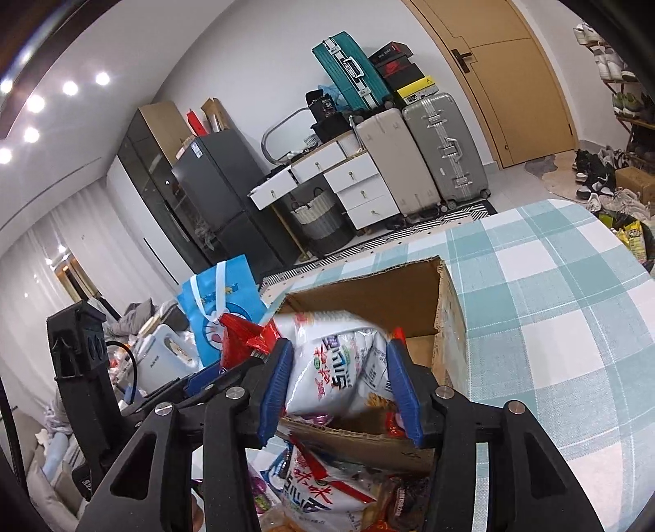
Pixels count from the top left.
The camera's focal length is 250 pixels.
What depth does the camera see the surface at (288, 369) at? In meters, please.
Around 0.100 m
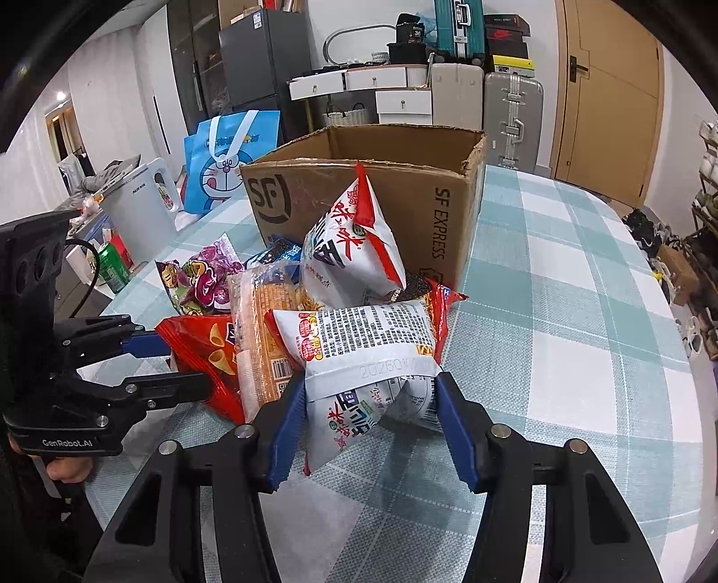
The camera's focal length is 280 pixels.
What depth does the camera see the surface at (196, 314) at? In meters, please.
Around 0.180 m
